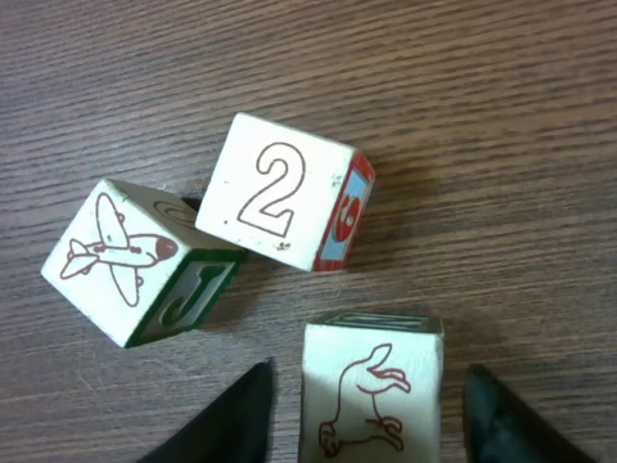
The airplane cube at <140, 270> lies ahead of the gripper tips, along the gripper axis, by 0.011m.
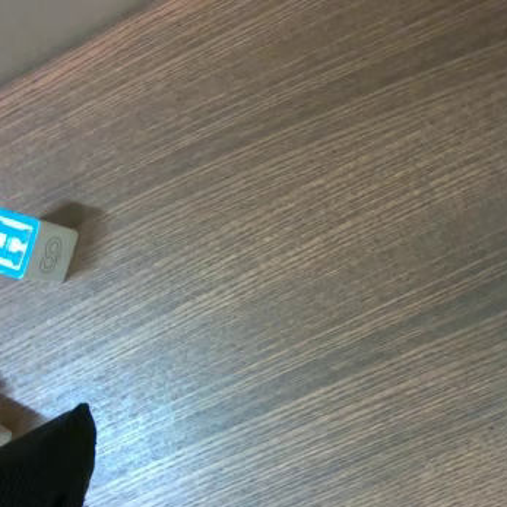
The blue-faced cube at <27, 246> lies ahead of the gripper tips, along the gripper axis, by 0.138m.
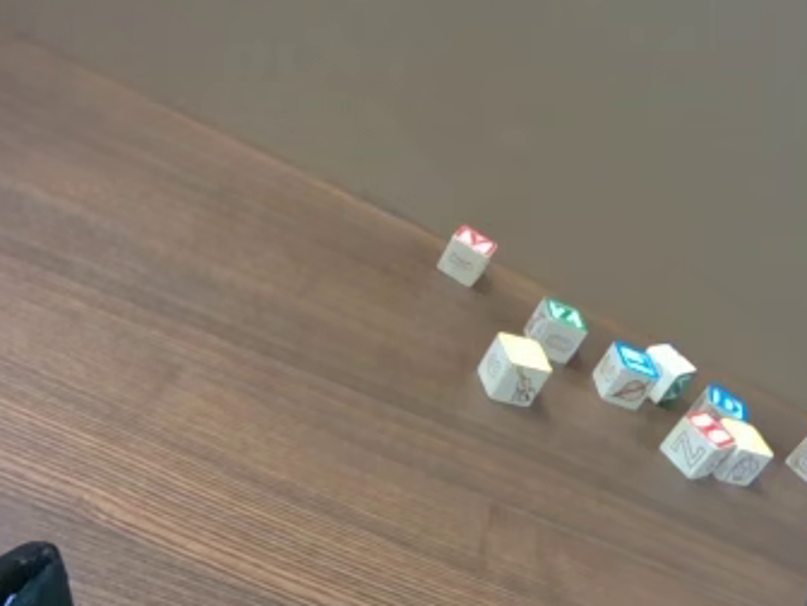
The animal cube at <515, 366> lies ahead of the gripper tips, along the gripper axis, by 0.325m.
